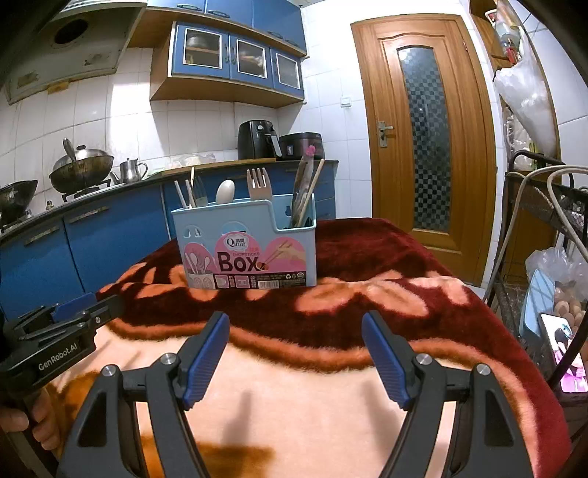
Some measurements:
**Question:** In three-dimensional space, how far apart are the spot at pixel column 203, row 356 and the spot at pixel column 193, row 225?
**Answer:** Just about 8.8 inches.

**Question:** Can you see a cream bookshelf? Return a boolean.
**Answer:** False

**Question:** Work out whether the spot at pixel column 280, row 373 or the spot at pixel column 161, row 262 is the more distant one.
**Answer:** The spot at pixel column 161, row 262, it's more distant.

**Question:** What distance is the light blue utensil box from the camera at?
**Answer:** The light blue utensil box sits about 10.3 inches away.

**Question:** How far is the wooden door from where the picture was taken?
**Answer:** Depth: 43.6 inches.

